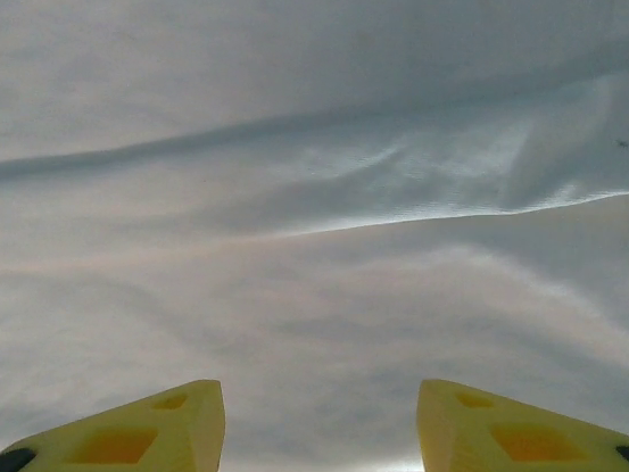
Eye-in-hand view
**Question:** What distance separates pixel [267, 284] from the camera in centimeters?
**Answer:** 15.0 centimetres

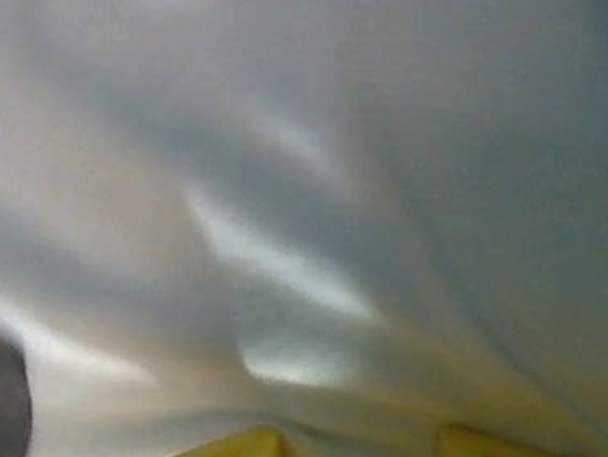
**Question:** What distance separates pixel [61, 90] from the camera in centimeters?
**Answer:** 9.4 centimetres

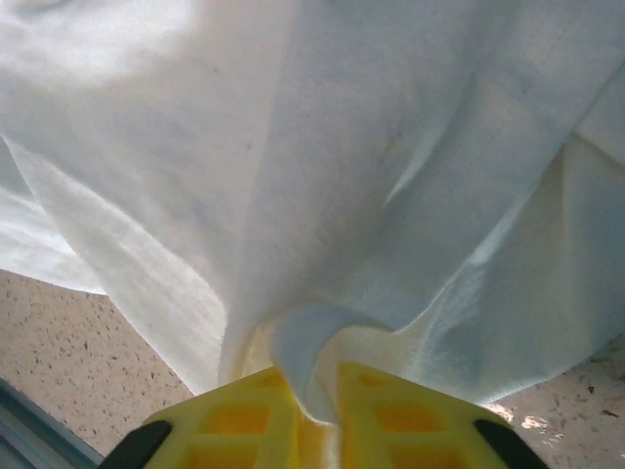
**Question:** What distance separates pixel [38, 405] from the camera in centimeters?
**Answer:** 26.5 centimetres

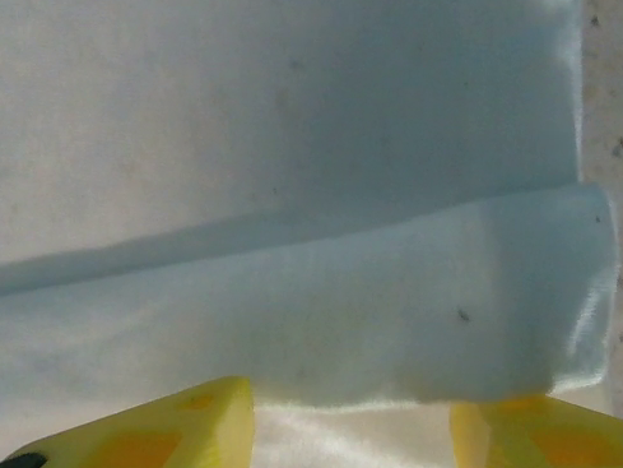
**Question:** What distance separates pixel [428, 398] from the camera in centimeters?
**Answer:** 10.8 centimetres

